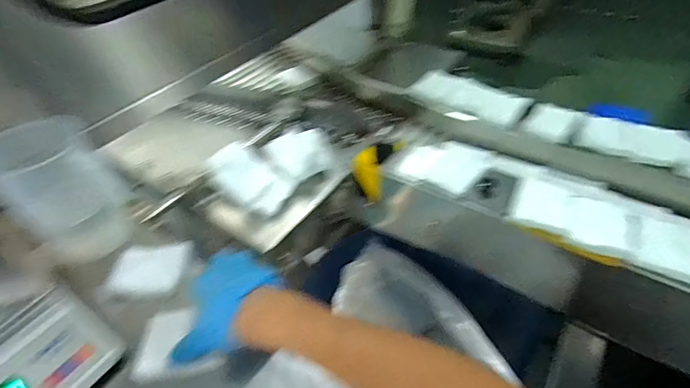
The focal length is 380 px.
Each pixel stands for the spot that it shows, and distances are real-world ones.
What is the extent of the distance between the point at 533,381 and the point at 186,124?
45.12 inches

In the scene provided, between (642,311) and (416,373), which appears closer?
(416,373)

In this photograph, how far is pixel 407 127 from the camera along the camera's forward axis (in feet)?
2.570

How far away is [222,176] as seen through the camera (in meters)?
0.604

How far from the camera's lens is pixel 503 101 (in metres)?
0.699

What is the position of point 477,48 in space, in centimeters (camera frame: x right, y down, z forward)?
(81.9, -89.8, 237.0)

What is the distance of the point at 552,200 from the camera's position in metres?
0.541

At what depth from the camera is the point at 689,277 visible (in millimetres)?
445

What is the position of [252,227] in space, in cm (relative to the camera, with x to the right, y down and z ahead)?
(-14.9, 5.4, 62.0)

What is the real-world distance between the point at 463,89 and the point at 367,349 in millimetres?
574

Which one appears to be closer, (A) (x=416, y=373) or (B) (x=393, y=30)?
(A) (x=416, y=373)

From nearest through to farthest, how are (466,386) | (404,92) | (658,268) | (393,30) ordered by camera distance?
(466,386) → (658,268) → (404,92) → (393,30)

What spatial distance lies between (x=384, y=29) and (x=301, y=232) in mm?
675

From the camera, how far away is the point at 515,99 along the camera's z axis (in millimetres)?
690

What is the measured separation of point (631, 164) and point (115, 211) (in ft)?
2.563

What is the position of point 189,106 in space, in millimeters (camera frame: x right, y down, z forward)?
(-358, -200, 884)

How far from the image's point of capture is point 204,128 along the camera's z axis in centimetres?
84.1

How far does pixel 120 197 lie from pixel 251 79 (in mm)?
468

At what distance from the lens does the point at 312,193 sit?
2.198ft

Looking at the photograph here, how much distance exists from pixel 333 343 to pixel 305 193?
35.7cm

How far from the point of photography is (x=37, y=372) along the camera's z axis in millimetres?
395

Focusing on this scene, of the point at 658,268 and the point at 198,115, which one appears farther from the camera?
the point at 198,115

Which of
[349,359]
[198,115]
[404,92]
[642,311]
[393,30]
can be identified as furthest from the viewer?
[393,30]
